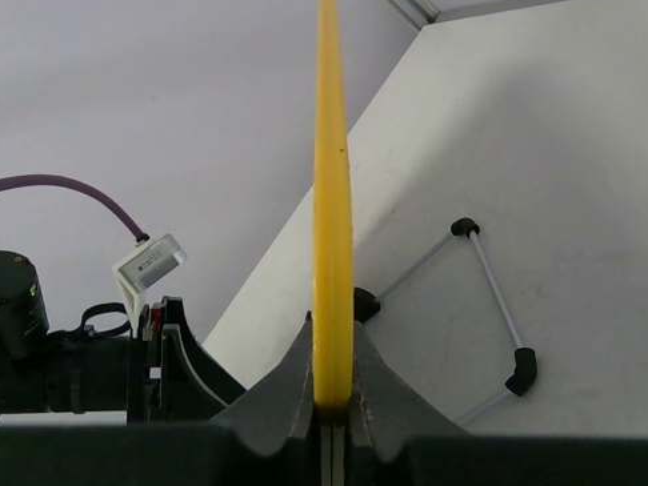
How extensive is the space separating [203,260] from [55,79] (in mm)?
307

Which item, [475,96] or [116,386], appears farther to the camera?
[475,96]

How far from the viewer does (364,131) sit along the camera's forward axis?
2.266 ft

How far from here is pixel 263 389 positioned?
9.2 cm

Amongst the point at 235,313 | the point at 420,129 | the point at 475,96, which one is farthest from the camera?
the point at 235,313

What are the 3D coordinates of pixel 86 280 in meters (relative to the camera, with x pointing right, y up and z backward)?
(-0.349, -0.055, -0.766)

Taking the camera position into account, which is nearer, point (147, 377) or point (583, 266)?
point (583, 266)

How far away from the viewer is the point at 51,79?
0.677 m

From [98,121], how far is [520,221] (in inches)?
22.91

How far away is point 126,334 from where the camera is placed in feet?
1.370

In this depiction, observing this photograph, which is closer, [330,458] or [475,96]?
[330,458]

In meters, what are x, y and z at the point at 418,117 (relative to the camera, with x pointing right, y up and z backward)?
(0.102, 0.135, -0.570)

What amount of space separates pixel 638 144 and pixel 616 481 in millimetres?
318

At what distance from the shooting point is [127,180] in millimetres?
737

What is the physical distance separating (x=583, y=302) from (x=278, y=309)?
0.392 m

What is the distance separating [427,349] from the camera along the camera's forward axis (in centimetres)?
34.6

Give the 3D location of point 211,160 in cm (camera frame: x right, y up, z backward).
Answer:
(-16.1, 11.7, -75.4)

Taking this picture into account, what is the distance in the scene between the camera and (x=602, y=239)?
0.278 meters

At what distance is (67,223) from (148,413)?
1.536 ft

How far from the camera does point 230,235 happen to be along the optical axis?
794 millimetres

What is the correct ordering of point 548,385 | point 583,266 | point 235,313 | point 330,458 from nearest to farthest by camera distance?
point 330,458 < point 548,385 < point 583,266 < point 235,313

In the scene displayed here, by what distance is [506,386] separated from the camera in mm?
272

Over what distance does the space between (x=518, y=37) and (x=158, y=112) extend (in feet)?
1.530
